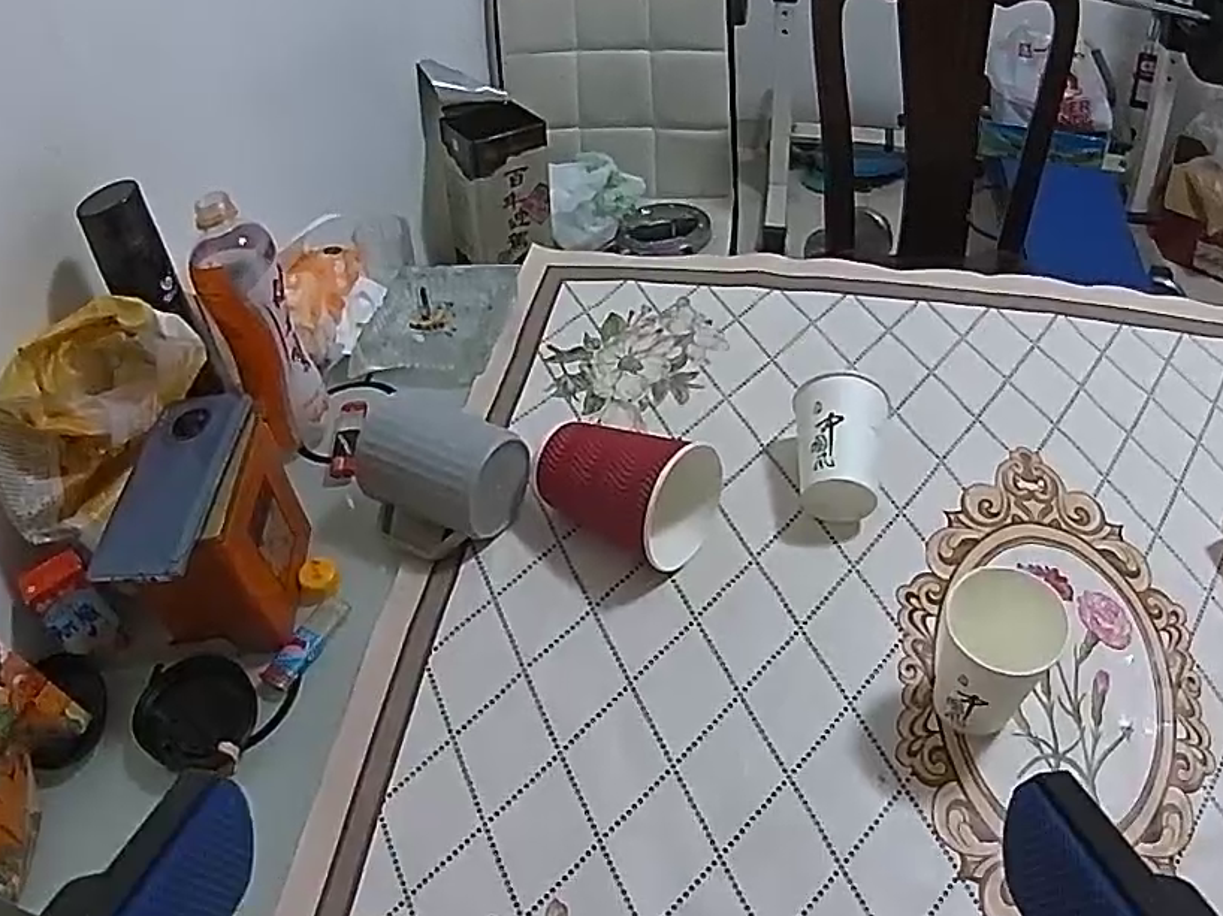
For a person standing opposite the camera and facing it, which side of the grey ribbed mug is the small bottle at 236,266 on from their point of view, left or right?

Right.

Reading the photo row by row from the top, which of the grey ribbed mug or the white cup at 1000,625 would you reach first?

The grey ribbed mug.

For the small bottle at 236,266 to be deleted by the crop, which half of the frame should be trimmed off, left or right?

Left.

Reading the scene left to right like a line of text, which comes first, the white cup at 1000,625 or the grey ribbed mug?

The grey ribbed mug.

